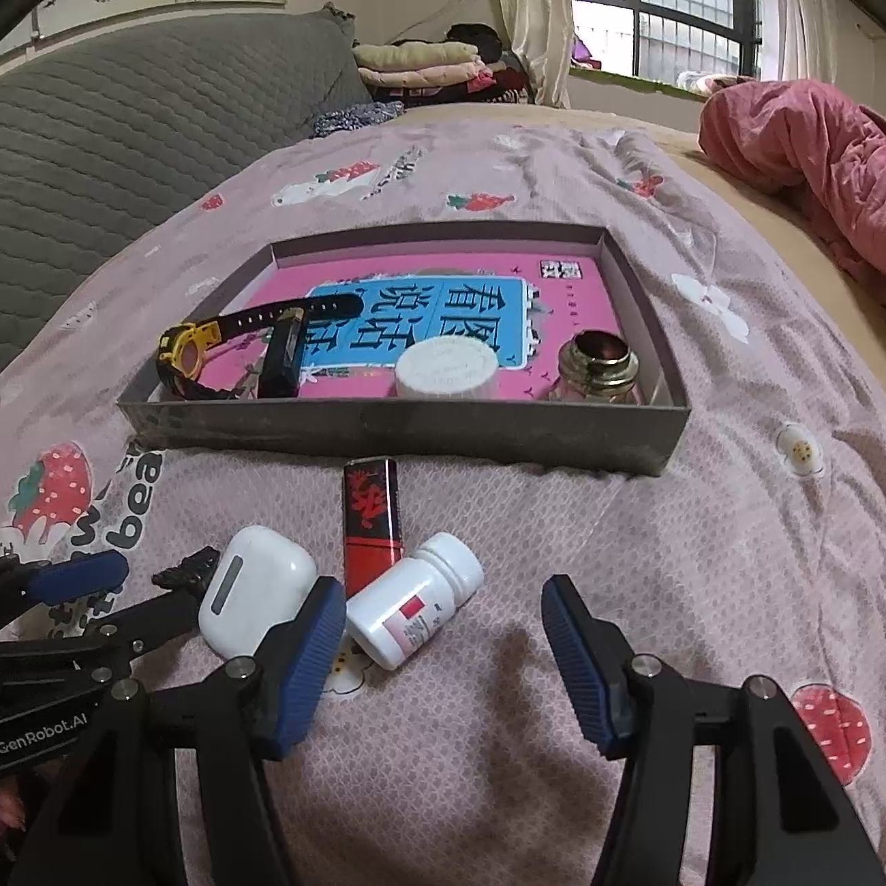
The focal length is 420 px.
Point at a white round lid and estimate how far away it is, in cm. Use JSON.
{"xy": [459, 367], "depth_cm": 18.8}
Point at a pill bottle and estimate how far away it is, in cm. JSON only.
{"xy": [410, 601], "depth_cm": 12.5}
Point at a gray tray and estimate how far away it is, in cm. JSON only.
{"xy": [573, 435], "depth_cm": 16.1}
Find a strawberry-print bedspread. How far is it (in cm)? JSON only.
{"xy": [789, 548], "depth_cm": 14.3}
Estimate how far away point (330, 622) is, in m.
0.104
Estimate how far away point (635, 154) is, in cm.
44.3
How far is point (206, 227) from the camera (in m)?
0.442
